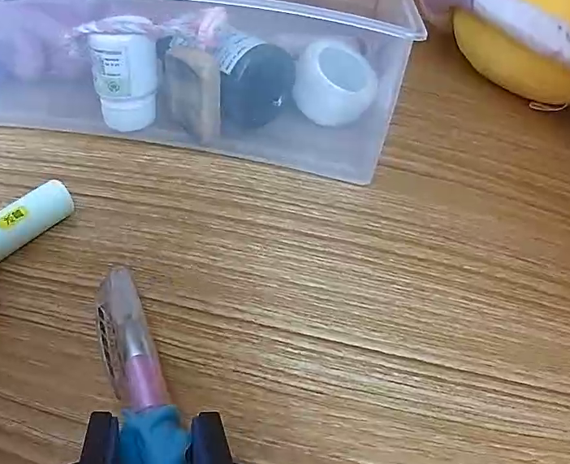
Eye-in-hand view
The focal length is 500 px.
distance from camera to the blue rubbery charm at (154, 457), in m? About 0.107 m.
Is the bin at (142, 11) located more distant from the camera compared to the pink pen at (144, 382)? Yes.
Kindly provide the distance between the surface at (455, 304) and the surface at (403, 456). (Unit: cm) About 6.4 cm.
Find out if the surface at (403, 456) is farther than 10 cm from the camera Yes.
